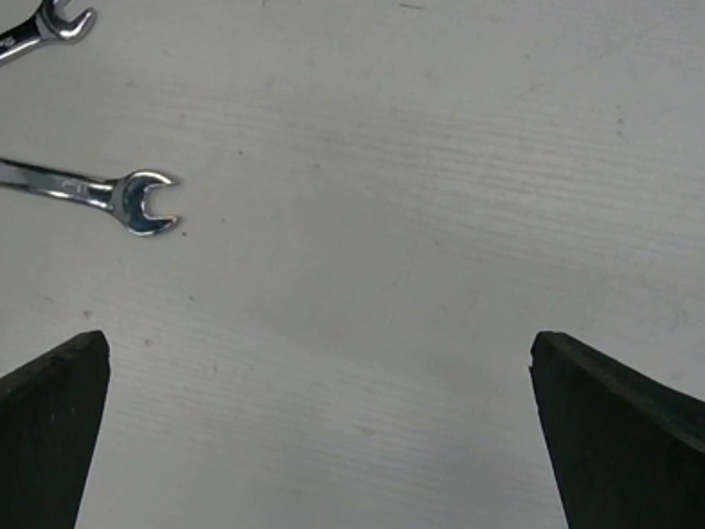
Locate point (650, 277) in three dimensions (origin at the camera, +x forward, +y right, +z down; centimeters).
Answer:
(27.4, 11.4, 0.5)

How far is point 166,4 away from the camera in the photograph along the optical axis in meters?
0.305

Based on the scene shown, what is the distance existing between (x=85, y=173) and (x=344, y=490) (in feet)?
0.581

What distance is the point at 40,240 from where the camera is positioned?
314 millimetres

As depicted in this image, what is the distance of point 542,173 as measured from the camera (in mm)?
281

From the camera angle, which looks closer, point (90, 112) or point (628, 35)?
point (628, 35)

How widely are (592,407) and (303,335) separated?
7.38 inches

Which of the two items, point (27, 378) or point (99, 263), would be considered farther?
point (99, 263)

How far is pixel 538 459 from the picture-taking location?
0.919ft

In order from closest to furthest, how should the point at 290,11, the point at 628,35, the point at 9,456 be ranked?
the point at 9,456, the point at 628,35, the point at 290,11

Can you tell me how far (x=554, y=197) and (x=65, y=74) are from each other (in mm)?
220

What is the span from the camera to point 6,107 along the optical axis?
317mm

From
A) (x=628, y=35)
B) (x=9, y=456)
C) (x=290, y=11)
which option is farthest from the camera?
(x=290, y=11)

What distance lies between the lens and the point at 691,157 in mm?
273

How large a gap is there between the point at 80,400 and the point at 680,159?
0.236 m

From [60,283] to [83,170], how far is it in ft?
0.170

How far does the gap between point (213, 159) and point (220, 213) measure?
2.4 centimetres

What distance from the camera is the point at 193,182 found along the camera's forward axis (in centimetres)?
30.3

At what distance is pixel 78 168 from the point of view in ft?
1.020

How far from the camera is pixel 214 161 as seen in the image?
0.989 ft

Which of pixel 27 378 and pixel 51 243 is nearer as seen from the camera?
pixel 27 378

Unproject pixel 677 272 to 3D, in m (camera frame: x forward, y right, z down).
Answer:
(0.273, 0.123, 0.003)

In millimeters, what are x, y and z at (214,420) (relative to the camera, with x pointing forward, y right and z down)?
(301, -59, 66)
